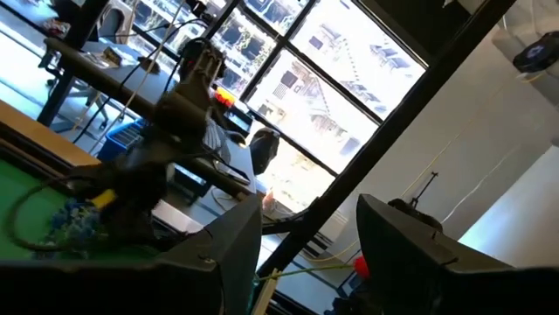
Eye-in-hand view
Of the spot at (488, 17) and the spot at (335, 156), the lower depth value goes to the spot at (488, 17).
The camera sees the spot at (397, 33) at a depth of 10.3ft.
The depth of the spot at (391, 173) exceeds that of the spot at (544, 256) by 3.1ft.
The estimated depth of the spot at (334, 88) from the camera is 11.4ft.
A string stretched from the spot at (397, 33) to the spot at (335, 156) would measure 5.2ft.
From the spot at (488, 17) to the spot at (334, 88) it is 10.0ft.
